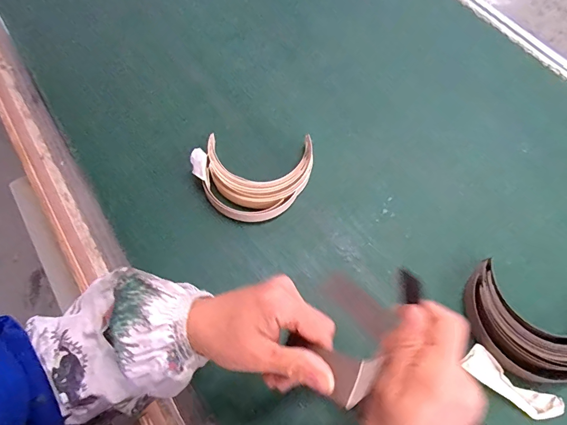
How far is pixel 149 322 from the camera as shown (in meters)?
0.268

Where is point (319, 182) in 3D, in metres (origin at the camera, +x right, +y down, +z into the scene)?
(0.054, -0.044, 0.551)

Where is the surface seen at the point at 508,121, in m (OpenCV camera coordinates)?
(0.384, -0.155, 0.633)

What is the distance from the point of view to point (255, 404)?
0.419 metres

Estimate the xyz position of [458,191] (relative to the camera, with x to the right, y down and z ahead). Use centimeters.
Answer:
(26.8, -3.3, 57.0)

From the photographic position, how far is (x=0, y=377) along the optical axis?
283 mm

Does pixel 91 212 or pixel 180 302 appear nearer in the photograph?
pixel 180 302

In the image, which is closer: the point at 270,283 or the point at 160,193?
the point at 270,283

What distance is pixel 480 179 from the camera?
57.9 cm

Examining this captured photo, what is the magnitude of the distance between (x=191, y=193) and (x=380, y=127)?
0.325 m

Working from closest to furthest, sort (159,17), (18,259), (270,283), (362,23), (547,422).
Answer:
(270,283)
(547,422)
(362,23)
(159,17)
(18,259)

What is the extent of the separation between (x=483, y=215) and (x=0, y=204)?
1673 millimetres

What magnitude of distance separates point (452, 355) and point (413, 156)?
41.9 cm

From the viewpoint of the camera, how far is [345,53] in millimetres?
675

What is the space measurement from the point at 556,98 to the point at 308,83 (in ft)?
1.434

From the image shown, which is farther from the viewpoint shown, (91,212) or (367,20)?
(367,20)

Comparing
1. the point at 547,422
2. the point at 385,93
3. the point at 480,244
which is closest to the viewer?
the point at 547,422

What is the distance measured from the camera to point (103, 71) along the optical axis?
0.724 meters

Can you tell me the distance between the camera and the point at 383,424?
237 mm

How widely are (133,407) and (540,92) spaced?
0.777m

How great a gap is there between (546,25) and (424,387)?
278.8cm

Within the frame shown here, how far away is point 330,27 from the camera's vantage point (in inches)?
27.43

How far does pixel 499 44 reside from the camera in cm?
71.5
